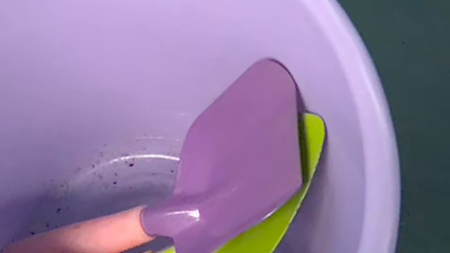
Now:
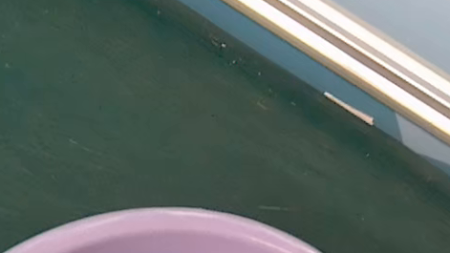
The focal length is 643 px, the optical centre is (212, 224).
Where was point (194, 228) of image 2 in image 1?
out of view
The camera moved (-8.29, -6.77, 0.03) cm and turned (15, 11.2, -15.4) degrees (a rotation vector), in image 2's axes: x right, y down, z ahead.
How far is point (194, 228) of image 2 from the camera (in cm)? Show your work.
Same point in image 1: out of view, so can't triangulate
Depth by eye ~ 24.6 cm
